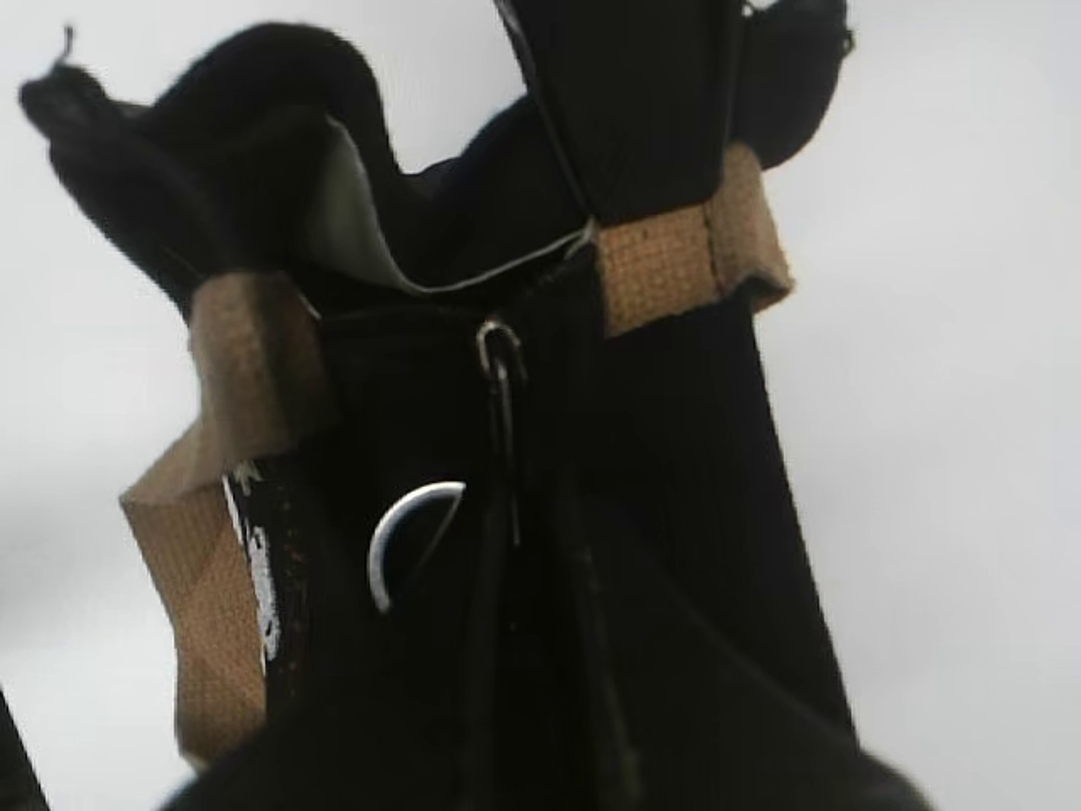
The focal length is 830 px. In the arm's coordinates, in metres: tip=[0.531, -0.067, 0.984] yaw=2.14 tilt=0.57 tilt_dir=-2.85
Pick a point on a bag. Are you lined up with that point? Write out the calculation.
Bag: at (561, 565)
Going straight down, the gripper lands at: (433, 504)
Error right in the image ≈ -0.002 m
Error up in the image ≈ 0.000 m
Image right, in the arm's axes = (cos(yaw), sin(yaw)) = (cos(2.14), sin(2.14)) = (-0.539, 0.842)
Image up, in the arm's axes = (-sin(yaw), cos(yaw)) = (-0.842, -0.539)
Move = error right × image right + error up × image up = -0.002 × (-0.539, 0.842) + 0.000 × (-0.842, -0.539) = (0.001, -0.002) m
Target = tip + move = (0.531, -0.067) + (0.001, -0.002) = (0.532, -0.069) m
Distance to move = √(0.001² + (-0.002)²) = 0.002 m
Lined up (within 0.02 m)? 0.002 < 0.02, so yes
